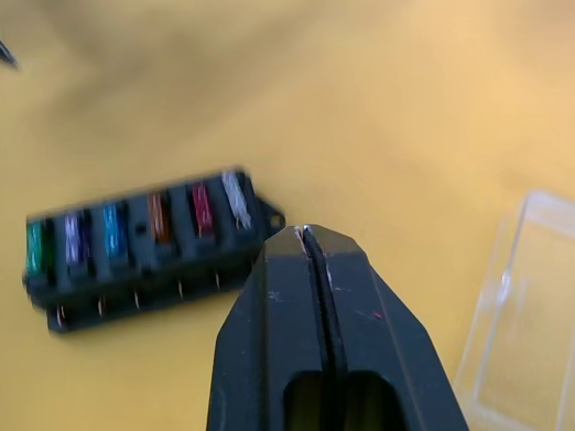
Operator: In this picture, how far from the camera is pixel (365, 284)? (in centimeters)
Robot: 7.1 centimeters
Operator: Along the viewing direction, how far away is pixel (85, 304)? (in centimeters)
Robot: 15.9 centimeters
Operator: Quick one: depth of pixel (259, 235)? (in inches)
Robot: 6.3 inches
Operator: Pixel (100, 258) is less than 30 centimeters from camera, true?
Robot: yes
